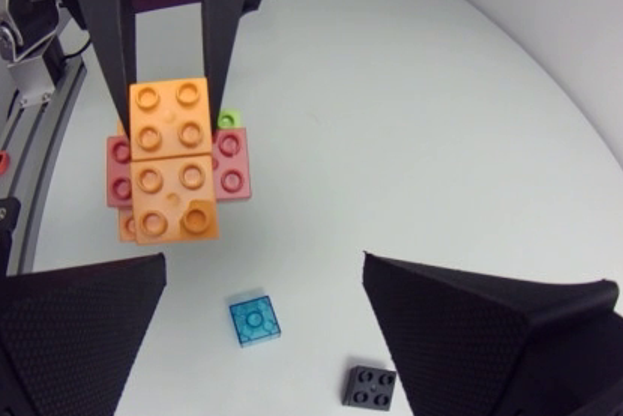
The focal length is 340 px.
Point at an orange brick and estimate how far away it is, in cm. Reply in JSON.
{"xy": [173, 191], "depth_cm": 12.1}
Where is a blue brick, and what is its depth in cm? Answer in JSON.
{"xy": [254, 314], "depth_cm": 23.3}
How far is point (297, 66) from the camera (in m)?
0.465
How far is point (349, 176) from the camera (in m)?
0.342
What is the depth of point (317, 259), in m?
0.285
